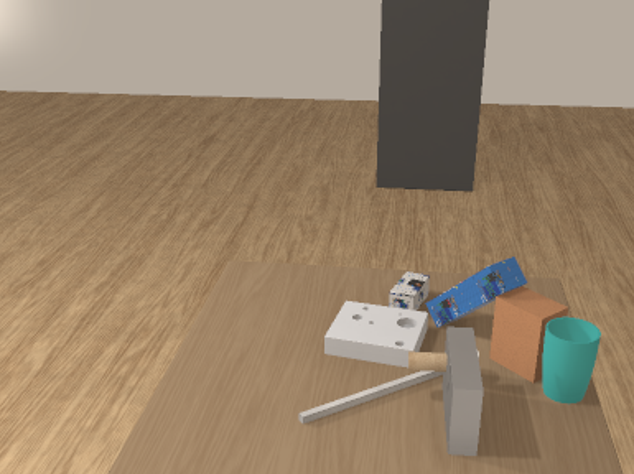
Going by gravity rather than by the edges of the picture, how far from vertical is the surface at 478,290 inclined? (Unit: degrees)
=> 0
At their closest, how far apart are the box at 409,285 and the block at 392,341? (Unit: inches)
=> 1.2
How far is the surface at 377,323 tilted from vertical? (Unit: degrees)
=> 90
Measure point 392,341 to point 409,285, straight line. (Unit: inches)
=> 6.6
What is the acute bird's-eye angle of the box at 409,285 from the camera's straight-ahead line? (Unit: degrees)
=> 25
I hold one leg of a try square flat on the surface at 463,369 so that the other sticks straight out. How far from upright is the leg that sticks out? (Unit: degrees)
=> 0
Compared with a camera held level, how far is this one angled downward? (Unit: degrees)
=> 23
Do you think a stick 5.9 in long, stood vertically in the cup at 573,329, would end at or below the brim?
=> No.
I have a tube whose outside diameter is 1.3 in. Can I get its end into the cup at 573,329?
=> Yes.
